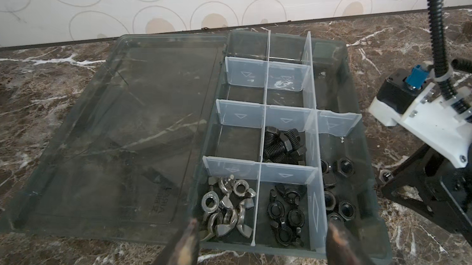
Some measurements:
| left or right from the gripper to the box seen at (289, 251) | Right |
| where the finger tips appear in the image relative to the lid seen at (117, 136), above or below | Below |
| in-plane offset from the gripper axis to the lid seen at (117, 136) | Left 200 mm, down 75 mm |
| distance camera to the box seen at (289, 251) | 193 mm |
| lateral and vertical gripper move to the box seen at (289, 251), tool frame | Right 25 mm, down 106 mm |
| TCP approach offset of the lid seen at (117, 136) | 188 mm |
